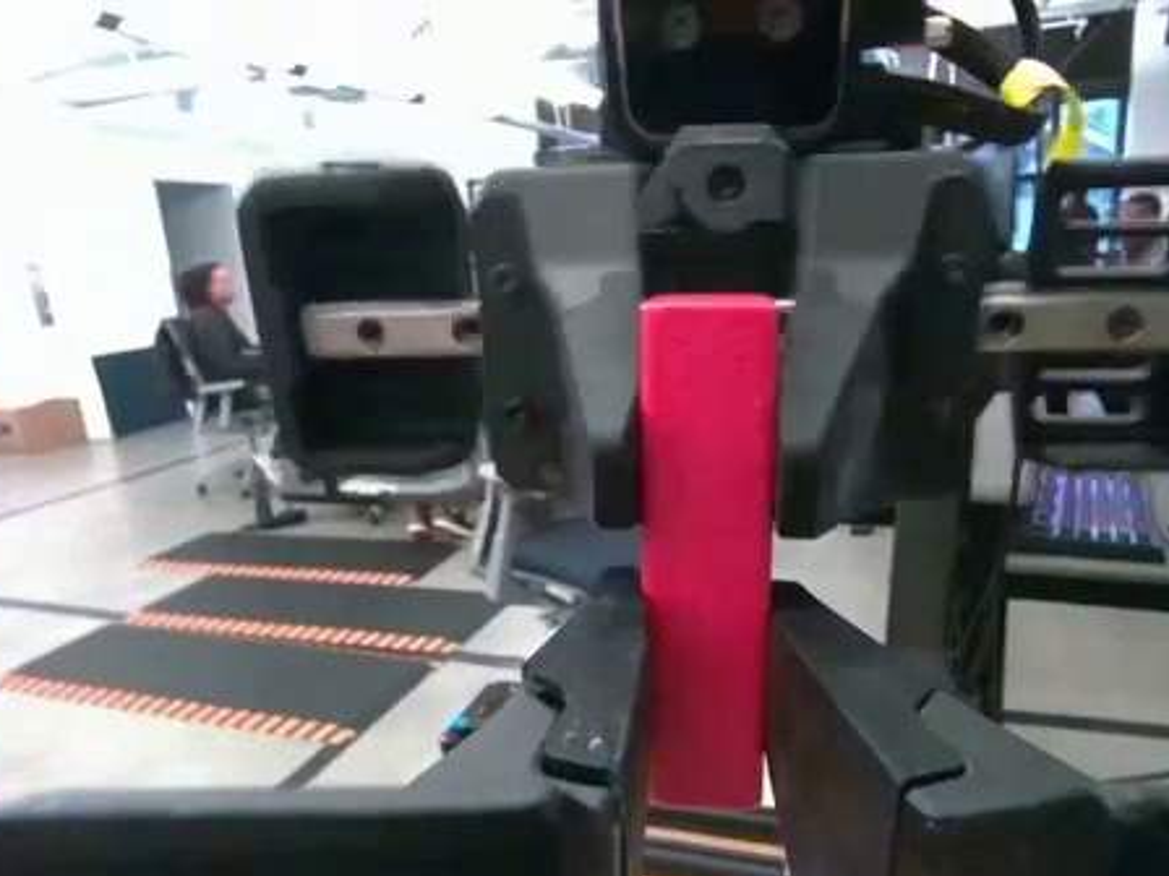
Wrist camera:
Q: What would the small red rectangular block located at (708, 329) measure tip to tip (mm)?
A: ~58 mm
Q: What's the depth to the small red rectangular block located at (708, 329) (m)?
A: ~0.090 m
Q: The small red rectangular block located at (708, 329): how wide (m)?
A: ~0.014 m
